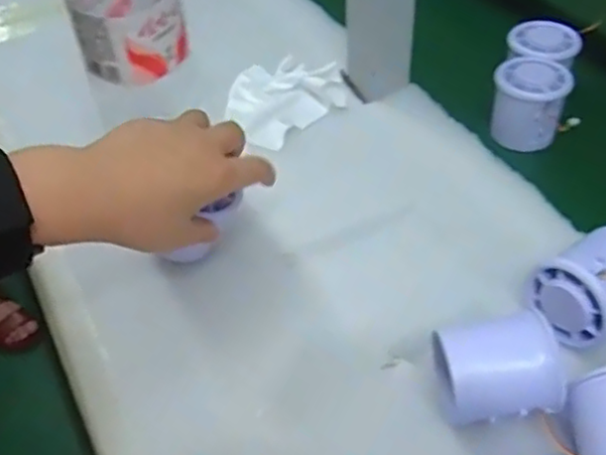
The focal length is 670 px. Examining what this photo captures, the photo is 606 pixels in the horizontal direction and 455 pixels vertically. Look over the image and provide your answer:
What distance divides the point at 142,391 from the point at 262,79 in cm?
31.5

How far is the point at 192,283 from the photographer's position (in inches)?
17.01

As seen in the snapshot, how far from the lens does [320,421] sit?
1.208 ft

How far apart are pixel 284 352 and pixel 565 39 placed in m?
0.360

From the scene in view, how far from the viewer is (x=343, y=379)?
0.385 meters

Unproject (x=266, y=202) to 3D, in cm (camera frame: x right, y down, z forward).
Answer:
(-2.7, -1.8, 48.4)

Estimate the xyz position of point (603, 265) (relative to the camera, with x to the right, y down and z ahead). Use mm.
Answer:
(166, 21, 365)

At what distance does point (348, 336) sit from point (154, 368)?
117mm

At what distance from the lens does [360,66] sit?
559 millimetres

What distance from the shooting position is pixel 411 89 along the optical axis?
22.68 inches

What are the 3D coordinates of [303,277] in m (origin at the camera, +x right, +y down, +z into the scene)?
(0.001, 0.033, 0.437)

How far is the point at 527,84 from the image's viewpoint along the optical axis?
50.5 centimetres

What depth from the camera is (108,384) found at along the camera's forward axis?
0.390m

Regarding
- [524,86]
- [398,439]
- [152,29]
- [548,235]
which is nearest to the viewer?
[398,439]

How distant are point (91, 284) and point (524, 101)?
34.3 centimetres

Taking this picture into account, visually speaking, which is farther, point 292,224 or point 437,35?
point 437,35

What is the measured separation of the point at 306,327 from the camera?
41.1cm

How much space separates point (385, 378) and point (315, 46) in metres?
0.407

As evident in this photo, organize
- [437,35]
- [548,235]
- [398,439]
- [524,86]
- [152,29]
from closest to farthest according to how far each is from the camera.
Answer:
[398,439] → [152,29] → [548,235] → [524,86] → [437,35]

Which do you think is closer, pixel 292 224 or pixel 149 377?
pixel 149 377

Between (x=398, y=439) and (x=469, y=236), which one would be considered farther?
(x=469, y=236)

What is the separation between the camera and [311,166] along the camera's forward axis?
51.3 centimetres

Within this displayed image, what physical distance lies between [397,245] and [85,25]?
0.789ft
